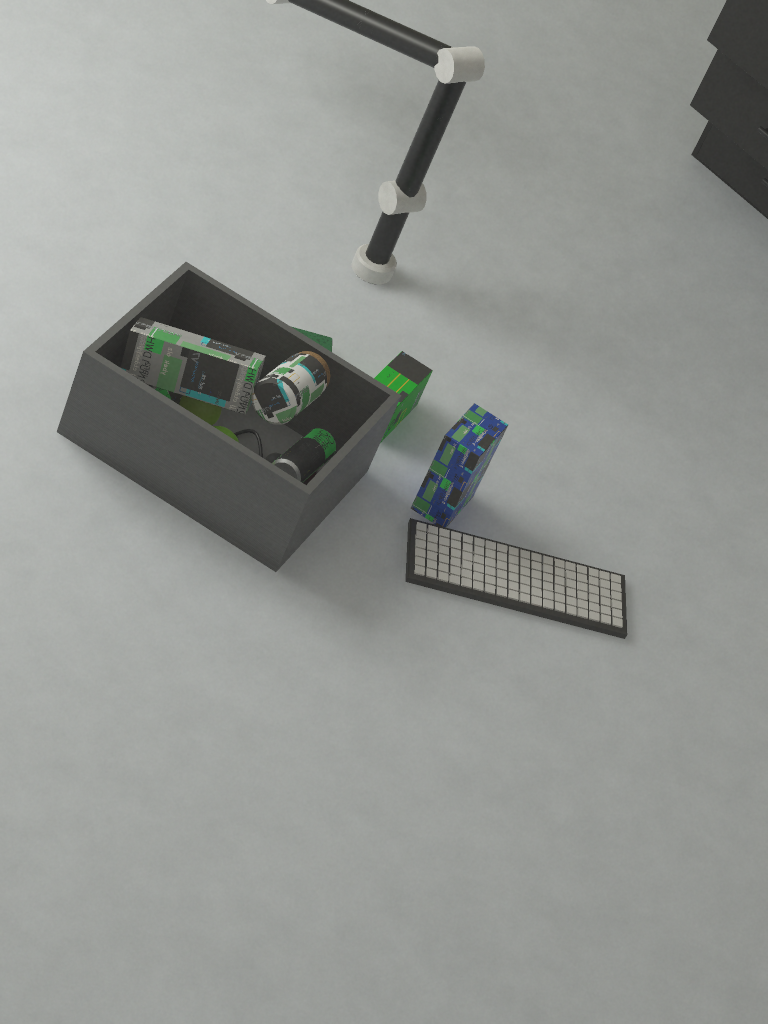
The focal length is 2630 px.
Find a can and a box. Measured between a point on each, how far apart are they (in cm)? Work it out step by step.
Can: at (307, 454), depth: about 397.8 cm
Box: at (459, 466), depth: about 402.3 cm
Offset across the image: about 23.2 cm
Depth offset = 402.3 - 397.8 = 4.5 cm
Straight-line distance = sqrt(offset across the image^2 + depth offset^2) = sqrt(23.2^2 + 4.5^2) = 23.6 cm
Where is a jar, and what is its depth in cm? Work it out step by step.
Position in the image: (290, 387)
Opposite edges: (276, 368), (306, 406)
Size in the image = sqrt((306 - 276)^2 + (406 - 368)^2) = 48 px
Real size: about 7.3 cm
Distance from the camera = focal length * real size / size in the image = 2630 * 7.3 / 48 = 400.0 cm
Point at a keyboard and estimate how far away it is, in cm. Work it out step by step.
Position in the image: (516, 578)
Opposite edges: (407, 549), (625, 607)
Size in the image = sqrt((625 - 407)^2 + (607 - 549)^2) = 226 px
Real size: about 35.7 cm
Distance from the camera = focal length * real size / size in the image = 2630 * 35.7 / 226 = 415.4 cm
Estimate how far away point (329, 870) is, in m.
3.560
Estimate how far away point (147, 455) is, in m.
3.918
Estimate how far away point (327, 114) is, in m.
4.778
